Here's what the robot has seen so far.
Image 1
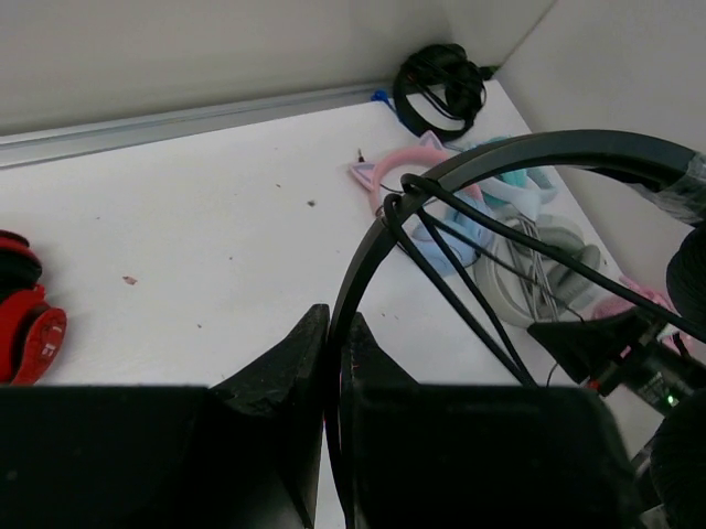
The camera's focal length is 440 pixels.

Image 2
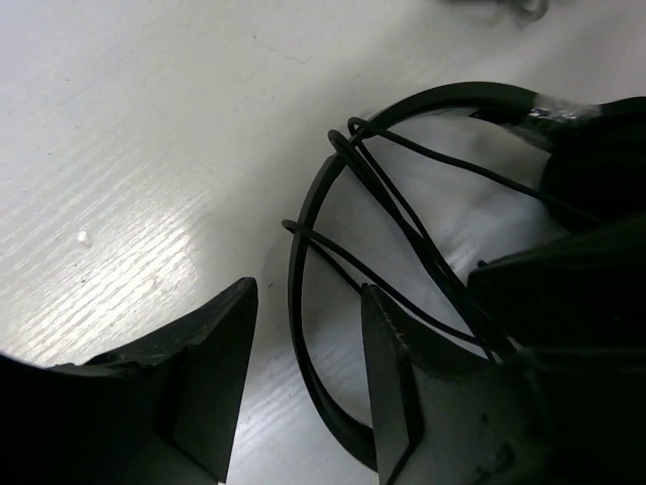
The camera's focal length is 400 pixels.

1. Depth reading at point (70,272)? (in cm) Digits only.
15.2
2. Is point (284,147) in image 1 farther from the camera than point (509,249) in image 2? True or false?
True
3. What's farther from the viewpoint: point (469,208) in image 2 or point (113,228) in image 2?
point (469,208) in image 2
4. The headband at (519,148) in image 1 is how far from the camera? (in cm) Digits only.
10.2
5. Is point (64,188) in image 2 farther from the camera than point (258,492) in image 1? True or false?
True
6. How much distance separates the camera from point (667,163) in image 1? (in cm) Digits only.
10.2
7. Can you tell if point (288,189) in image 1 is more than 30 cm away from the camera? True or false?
True
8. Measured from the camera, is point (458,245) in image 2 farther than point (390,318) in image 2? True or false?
True
